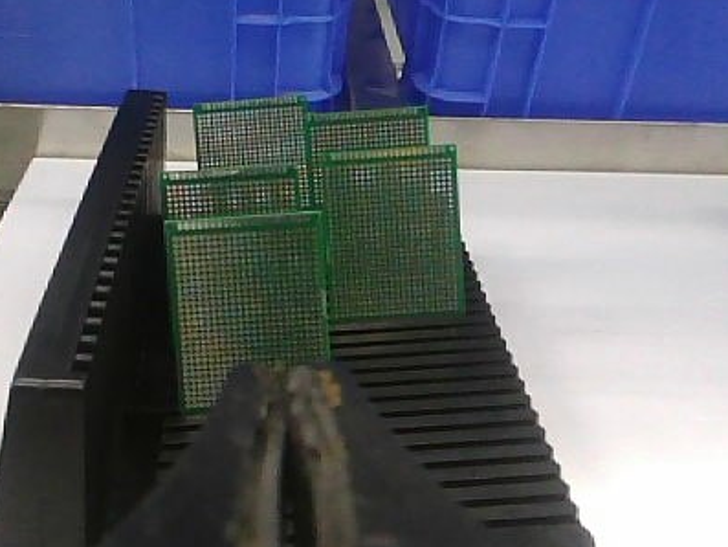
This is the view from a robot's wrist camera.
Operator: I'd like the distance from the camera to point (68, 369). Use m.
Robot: 0.255
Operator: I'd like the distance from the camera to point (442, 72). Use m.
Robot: 0.608
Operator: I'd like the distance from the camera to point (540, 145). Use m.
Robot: 0.634
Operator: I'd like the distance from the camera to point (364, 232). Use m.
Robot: 0.399
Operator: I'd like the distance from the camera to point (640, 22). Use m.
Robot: 0.595
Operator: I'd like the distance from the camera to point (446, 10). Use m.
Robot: 0.579
